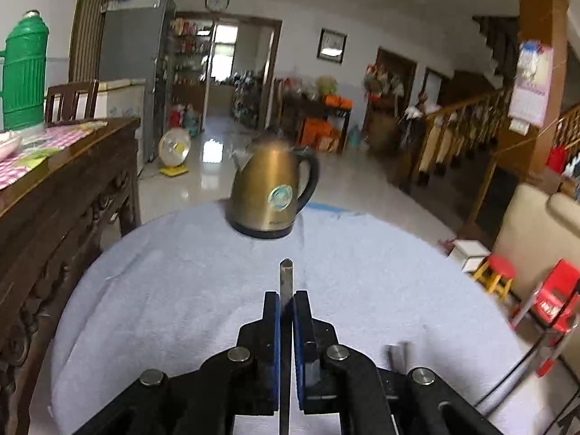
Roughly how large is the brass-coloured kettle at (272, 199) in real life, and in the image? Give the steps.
Physical span ≈ 21.7 cm
Edges: (269, 238), (278, 137)
Span in pixels = √((278 - 269)² + (238 - 137)²) = 101 px
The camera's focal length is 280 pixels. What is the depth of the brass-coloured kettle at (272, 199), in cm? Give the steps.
Depth = focal length · physical span / span in pixels = 280 · 21.7 / 101 = 60.2 cm
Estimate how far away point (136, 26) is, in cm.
188.1
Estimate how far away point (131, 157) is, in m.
0.727
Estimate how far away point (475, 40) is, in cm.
349.4
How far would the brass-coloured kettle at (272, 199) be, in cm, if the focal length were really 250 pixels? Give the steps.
Depth = focal length · physical span / span in pixels = 250 · 21.7 / 101 = 53.7 cm
